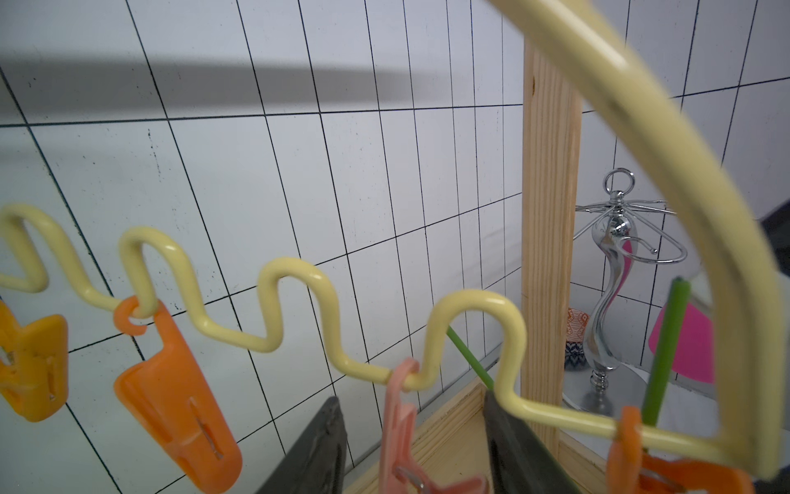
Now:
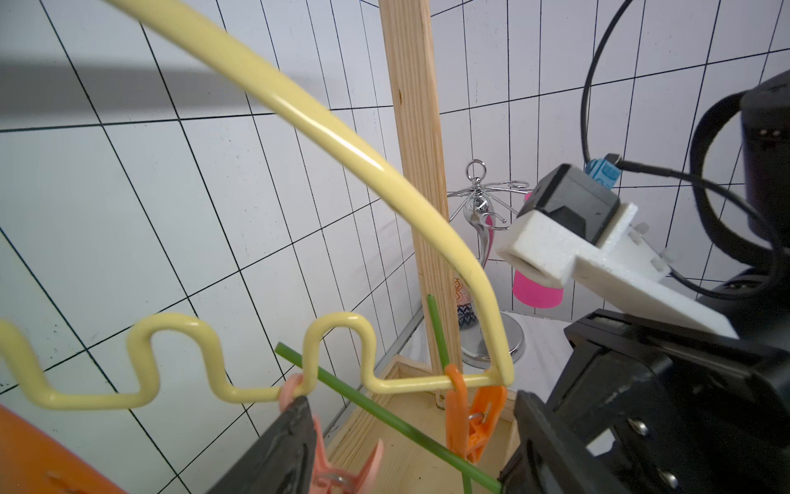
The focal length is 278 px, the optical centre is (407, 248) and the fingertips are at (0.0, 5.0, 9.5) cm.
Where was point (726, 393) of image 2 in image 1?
out of view
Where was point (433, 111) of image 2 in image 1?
[573, 103]
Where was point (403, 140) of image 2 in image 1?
[529, 139]
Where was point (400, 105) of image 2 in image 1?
[531, 96]
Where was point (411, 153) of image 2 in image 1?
[537, 154]
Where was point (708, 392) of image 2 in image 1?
out of view
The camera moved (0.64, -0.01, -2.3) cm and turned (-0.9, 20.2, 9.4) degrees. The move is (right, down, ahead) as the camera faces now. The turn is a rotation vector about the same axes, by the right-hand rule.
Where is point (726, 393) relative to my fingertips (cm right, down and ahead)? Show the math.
Same point in image 1: out of view, so can't triangulate
Depth: about 9.8 cm
Right of the camera: about 11.2 cm
Down from the camera: about 4.9 cm
From the fingertips = (right, down, depth) - fingertips = (11.2, 4.9, 9.8) - (0.0, 5.0, 9.5) = (11.2, -0.1, 0.3) cm
If I closed now, would that point be between the fingertips? no
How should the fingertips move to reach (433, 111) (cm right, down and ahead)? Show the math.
Same point in image 1: (573, 103)
Lens distortion: small, but non-square pixels can throw off triangulation
Depth: about 27.6 cm
Right of the camera: about 2.5 cm
Down from the camera: about -12.8 cm
From the fingertips = (right, down, depth) - fingertips = (2.5, -12.8, 27.6) - (0.0, 5.0, 9.5) = (2.5, -17.8, 18.1) cm
If I closed now, would that point be between the fingertips? no
